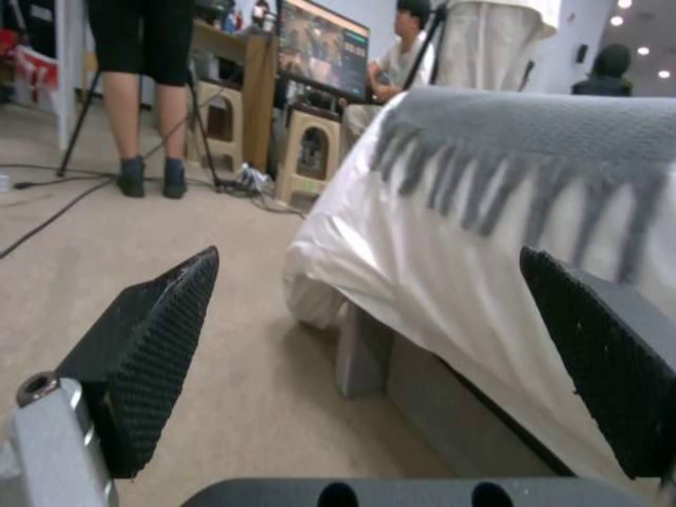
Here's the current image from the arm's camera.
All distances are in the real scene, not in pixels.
The Euclidean distance from the point at (168,67) to the point at (567,165) measures 1.6 meters.
Looking through the camera, the point at (227,160) is about 2.4 meters away.
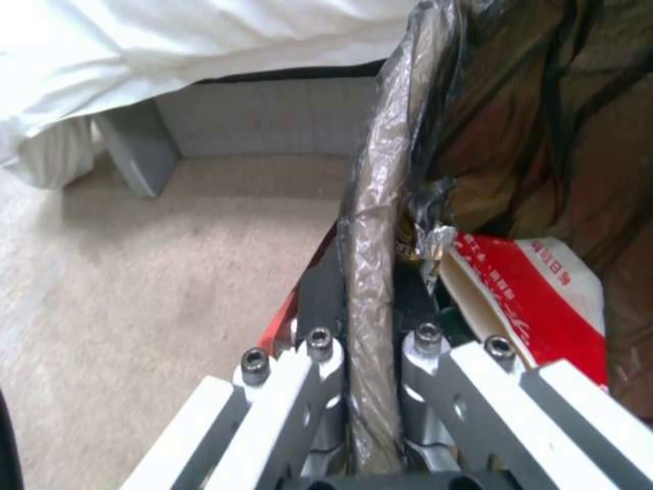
The Euclidean distance from the point at (28,173) to the point at (201,194) measures 0.3 meters.
Looking through the camera, the point at (90,167) is about 0.6 meters away.
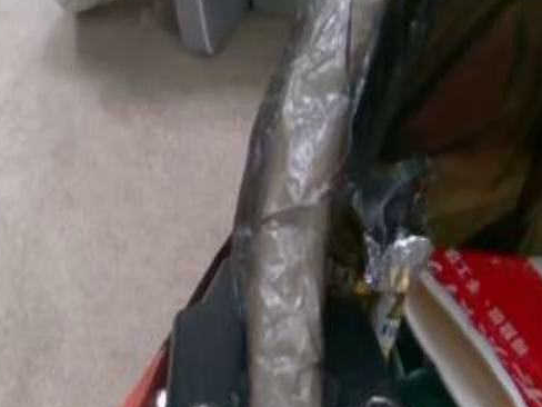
Looking through the camera, the point at (172,274) is about 0.5 meters away.
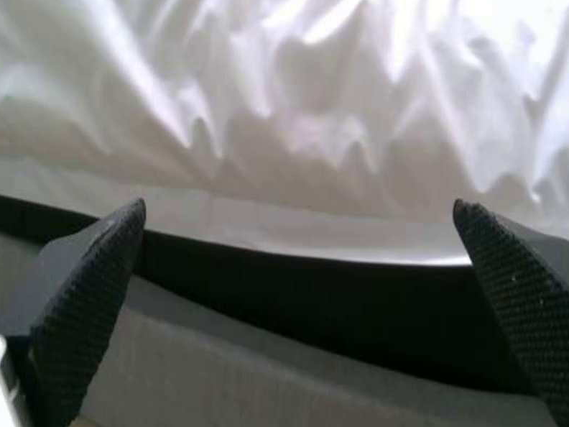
Looking through the camera, the point at (368,126) is about 0.3 meters away.
